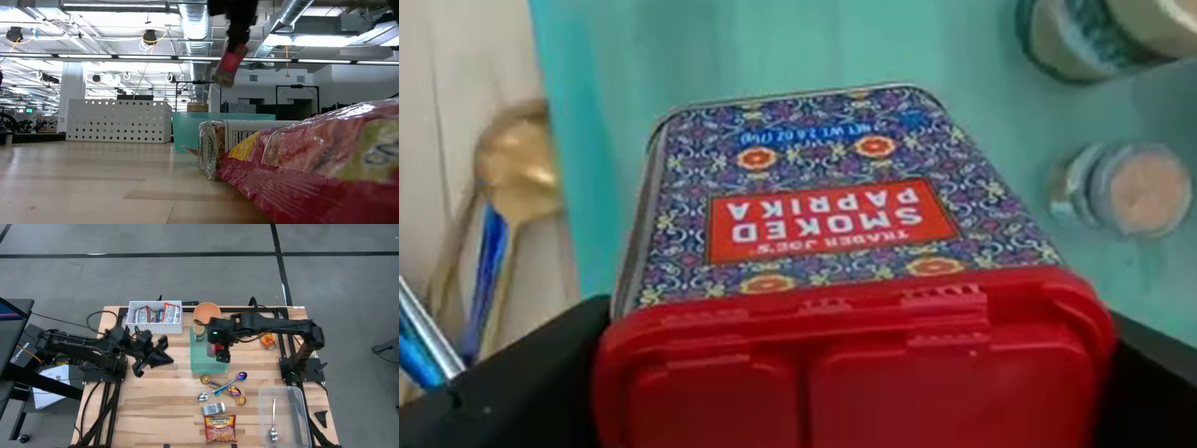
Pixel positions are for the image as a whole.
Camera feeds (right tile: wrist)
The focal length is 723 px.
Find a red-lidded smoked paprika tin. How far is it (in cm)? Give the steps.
Pixel: (842, 279)
Endpoints: (598, 353), (1100, 303)
Apparent size = √((1100 - 598)² + (353 - 303)²) = 504 px
Real size ≈ 5.8 cm
Distance = focal length · real size / apparent size = 723 · 5.8 / 504 = 8.3 cm
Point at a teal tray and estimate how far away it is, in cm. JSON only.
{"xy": [667, 7], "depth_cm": 31.2}
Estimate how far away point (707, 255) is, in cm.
9.6
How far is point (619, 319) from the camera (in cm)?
8.6
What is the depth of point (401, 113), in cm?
30.8
